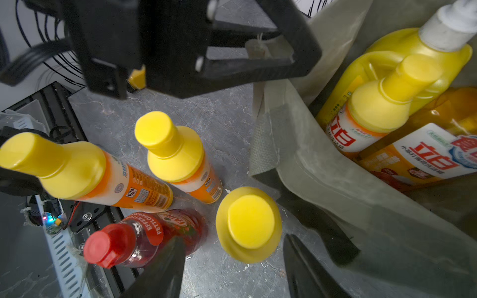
How far off is the yellow pump bottle at [78, 172] from the hand's fingertips? 15.4 centimeters
